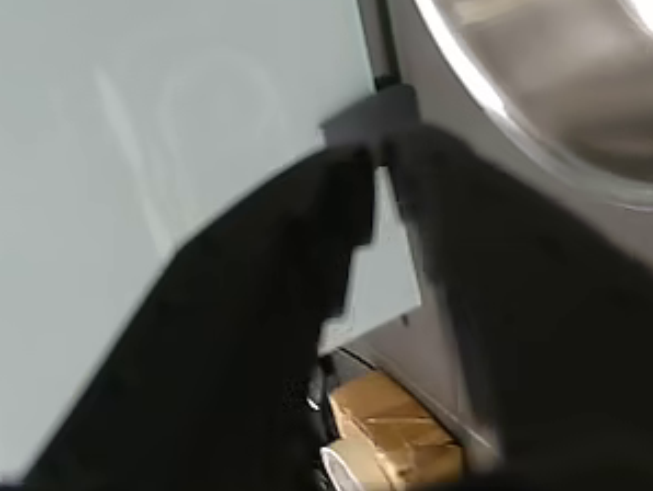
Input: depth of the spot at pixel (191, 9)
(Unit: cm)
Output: About 56.2 centimeters
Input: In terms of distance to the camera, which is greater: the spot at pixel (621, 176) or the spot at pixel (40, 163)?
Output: The spot at pixel (40, 163)
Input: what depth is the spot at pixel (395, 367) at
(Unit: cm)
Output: About 83.0 centimeters
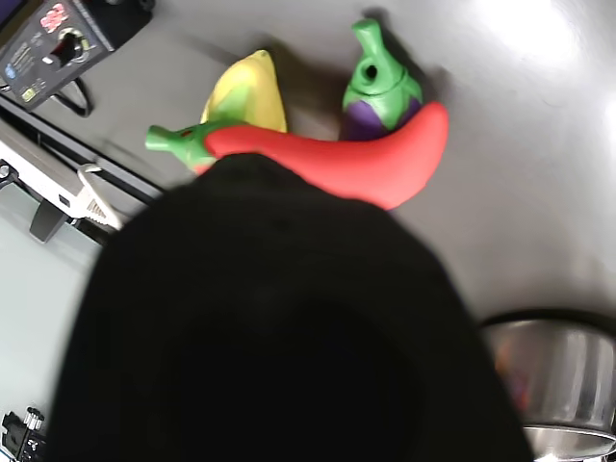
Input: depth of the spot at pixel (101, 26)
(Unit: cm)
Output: About 17.4 centimeters
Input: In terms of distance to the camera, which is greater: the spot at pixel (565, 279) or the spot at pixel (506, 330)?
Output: The spot at pixel (506, 330)
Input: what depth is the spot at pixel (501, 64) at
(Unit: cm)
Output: About 15.4 centimeters
